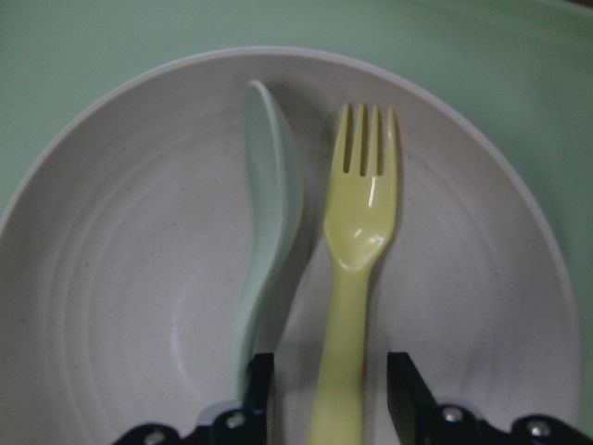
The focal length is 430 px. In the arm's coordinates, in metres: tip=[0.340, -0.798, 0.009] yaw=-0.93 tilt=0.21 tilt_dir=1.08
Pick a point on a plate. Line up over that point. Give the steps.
Plate: pixel (126, 235)
Going straight down, the gripper lands at: (330, 378)
Gap right in the image ≈ -0.077 m
Gap up in the image ≈ 0.056 m
Image right, in the arm's axes = (cos(yaw), sin(yaw)) = (cos(-0.93), sin(-0.93)) = (0.598, -0.802)
Image up, in the arm's axes = (-sin(yaw), cos(yaw)) = (0.802, 0.598)
Move = gap right × image right + gap up × image up = -0.077 × (0.598, -0.802) + 0.056 × (0.802, 0.598) = (-0.001, 0.095) m
Target = tip + move = (0.340, -0.798) + (-0.001, 0.095) = (0.339, -0.703) m
Distance to move = √((-0.001)² + 0.095²) = 0.095 m
Already lined up (within 0.02 m)? 0.095 ≥ 0.02, so no
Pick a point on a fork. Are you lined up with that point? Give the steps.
Fork: pixel (359, 222)
Going straight down, the gripper lands at: (330, 378)
Gap right in the image ≈ 0.012 m
Gap up in the image ≈ 0.058 m
Image right, in the arm's axes = (cos(yaw), sin(yaw)) = (cos(-0.93), sin(-0.93)) = (0.598, -0.802)
Image up, in the arm's axes = (-sin(yaw), cos(yaw)) = (0.802, 0.598)
Move = gap right × image right + gap up × image up = 0.012 × (0.598, -0.802) + 0.058 × (0.802, 0.598) = (0.054, 0.025) m
Target = tip + move = (0.340, -0.798) + (0.054, 0.025) = (0.394, -0.773) m
Distance to move = √(0.054² + 0.025²) = 0.060 m
Lined up (within 0.02 m)? 0.060 ≥ 0.02, so no
